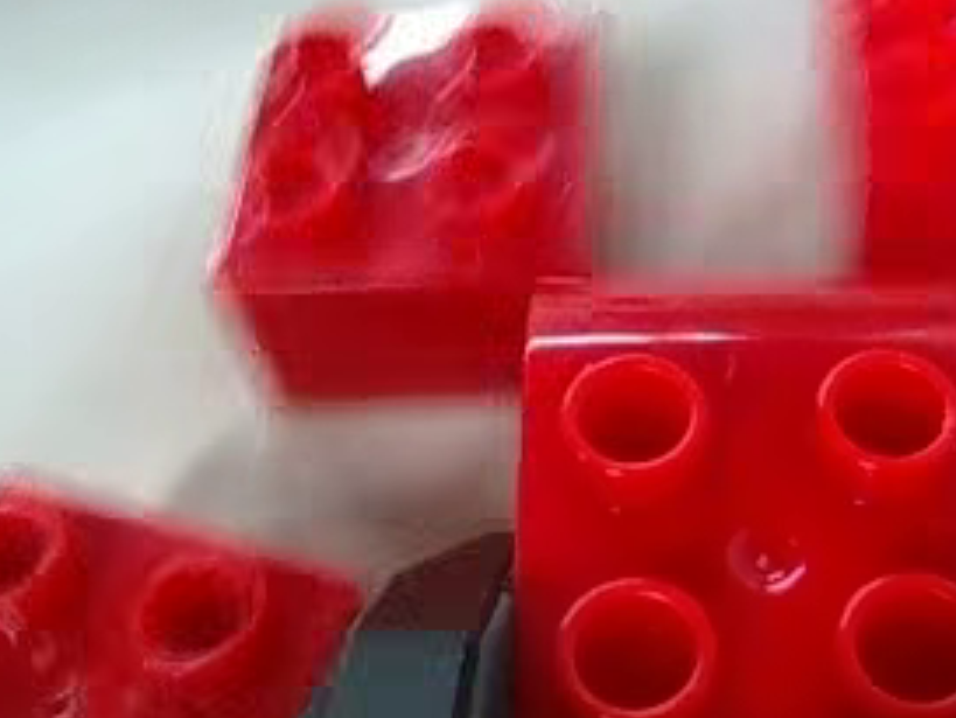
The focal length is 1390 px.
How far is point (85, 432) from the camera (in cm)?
14.8
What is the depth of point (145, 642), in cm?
10.2
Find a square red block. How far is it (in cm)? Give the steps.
Position in the image: (418, 148)
Edge pixels: (406, 12), (406, 394)
Span in pixels = 394 - 12 = 382 px
Actual span ≈ 3.9 cm
Depth = focal length × actual span / span in pixels = 1390 × 3.9 / 382 = 14.2 cm
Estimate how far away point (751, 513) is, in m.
0.083
